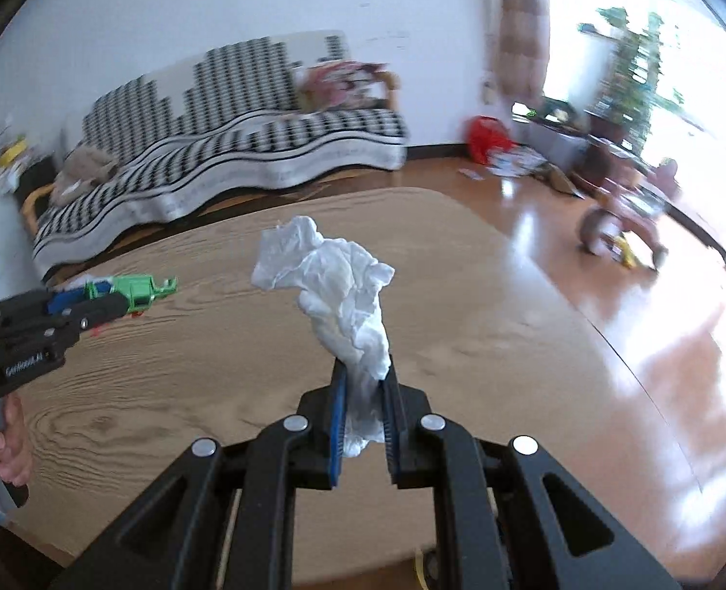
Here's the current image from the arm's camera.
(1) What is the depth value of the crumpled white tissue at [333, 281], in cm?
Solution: roughly 13.6 cm
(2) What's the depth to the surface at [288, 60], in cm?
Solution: roughly 109.9 cm
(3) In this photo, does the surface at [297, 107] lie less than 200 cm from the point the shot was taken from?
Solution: yes
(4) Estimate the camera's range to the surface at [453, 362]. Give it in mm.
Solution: roughly 271 mm
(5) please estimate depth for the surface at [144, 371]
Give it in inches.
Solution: roughly 10.5 in
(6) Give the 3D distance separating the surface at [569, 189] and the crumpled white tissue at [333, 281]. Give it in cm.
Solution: roughly 206.0 cm
